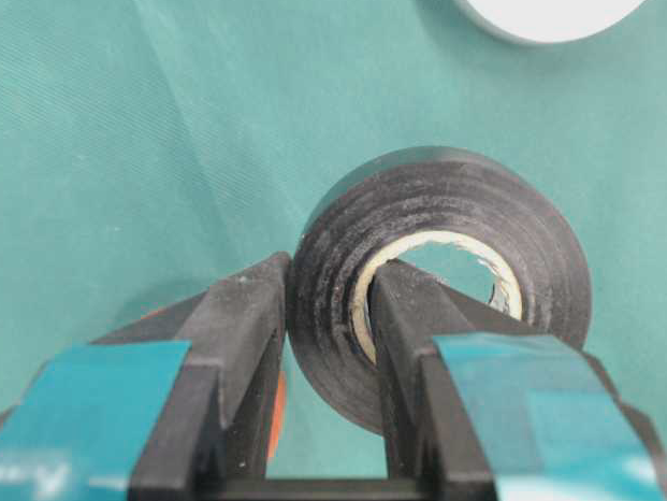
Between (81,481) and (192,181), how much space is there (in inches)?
7.17

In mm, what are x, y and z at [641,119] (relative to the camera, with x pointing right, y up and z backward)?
(113, 48, -252)

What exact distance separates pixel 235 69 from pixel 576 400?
19.3cm

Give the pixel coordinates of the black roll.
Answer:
(469,197)

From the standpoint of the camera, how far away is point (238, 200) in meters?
0.259

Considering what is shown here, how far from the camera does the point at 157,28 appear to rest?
0.246 m

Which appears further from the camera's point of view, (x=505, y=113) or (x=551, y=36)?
(x=505, y=113)

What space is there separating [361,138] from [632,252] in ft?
0.367

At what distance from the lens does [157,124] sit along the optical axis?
0.254 m

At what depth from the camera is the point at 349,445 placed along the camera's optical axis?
0.915 ft

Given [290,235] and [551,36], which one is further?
[290,235]

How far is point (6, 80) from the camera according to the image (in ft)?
0.823

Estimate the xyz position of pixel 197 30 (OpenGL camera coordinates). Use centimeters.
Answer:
(-5.0, 8.0, -24.7)

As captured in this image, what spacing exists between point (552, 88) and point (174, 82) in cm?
13.9

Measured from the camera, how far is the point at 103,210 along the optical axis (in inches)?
10.25

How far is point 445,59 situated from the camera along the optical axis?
248 millimetres

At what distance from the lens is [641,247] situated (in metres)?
0.261
